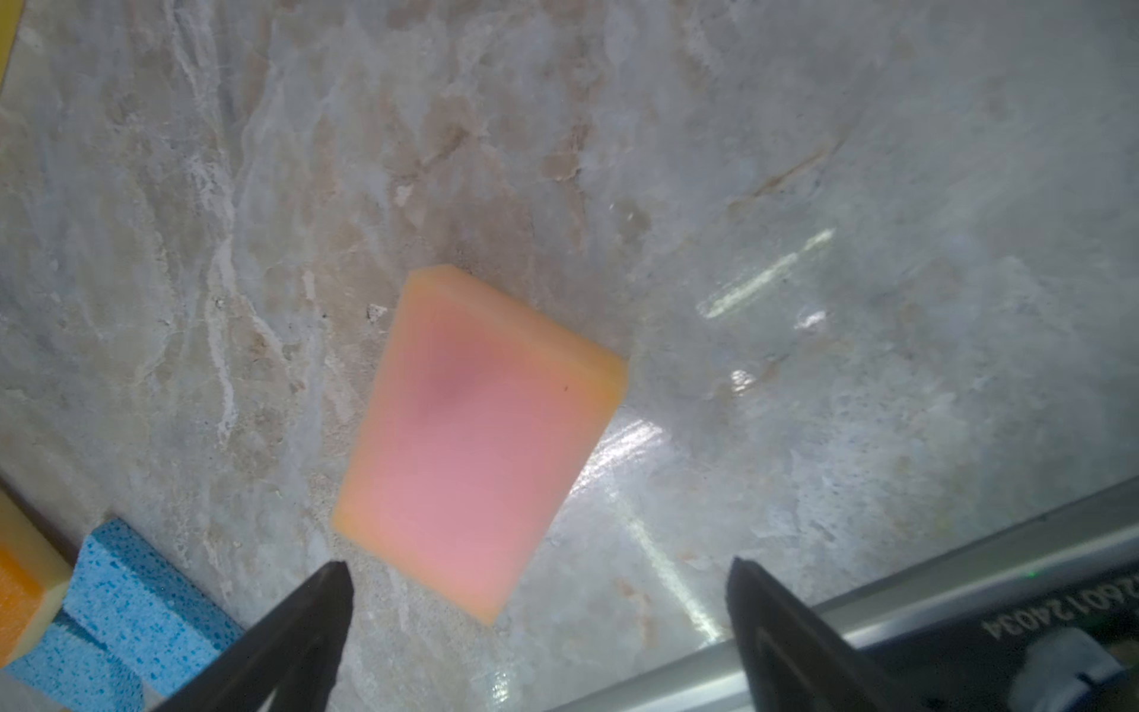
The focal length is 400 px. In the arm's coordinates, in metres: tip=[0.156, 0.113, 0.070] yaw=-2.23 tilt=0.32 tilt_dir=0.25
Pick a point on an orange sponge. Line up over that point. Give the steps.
Orange sponge: pixel (496, 396)
Going straight down, the gripper lands at: (560, 503)
Error right in the picture ≈ -0.020 m
Error up in the picture ≈ 0.032 m
Picture right, in the arm's axes = (cos(yaw), sin(yaw)) = (cos(-2.23), sin(-2.23)) = (-0.612, -0.790)
Picture up, in the arm's axes = (-sin(yaw), cos(yaw)) = (0.790, -0.612)
Move = error right × picture right + error up × picture up = -0.020 × (-0.612, -0.790) + 0.032 × (0.790, -0.612) = (0.038, -0.004) m
Goal = tip + move = (0.156, 0.113) + (0.038, -0.004) = (0.194, 0.109) m
Distance to move = √(0.038² + (-0.004)²) = 0.038 m
Already lined up (within 0.02 m)? 0.038 ≥ 0.02, so no
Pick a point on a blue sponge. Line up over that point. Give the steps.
Blue sponge: pixel (136, 604)
Going straight down, the gripper lands at: (560, 503)
Error right in the picture ≈ -0.239 m
Error up in the picture ≈ -0.109 m
Picture right, in the arm's axes = (cos(yaw), sin(yaw)) = (cos(-2.23), sin(-2.23)) = (-0.612, -0.790)
Picture up, in the arm's axes = (-sin(yaw), cos(yaw)) = (0.790, -0.612)
Move = error right × picture right + error up × picture up = -0.239 × (-0.612, -0.790) + (-0.109) × (0.790, -0.612) = (0.060, 0.256) m
Goal = tip + move = (0.156, 0.113) + (0.060, 0.256) = (0.216, 0.369) m
Distance to move = √(0.060² + 0.256²) = 0.263 m
Already lined up (within 0.02 m)? 0.263 ≥ 0.02, so no
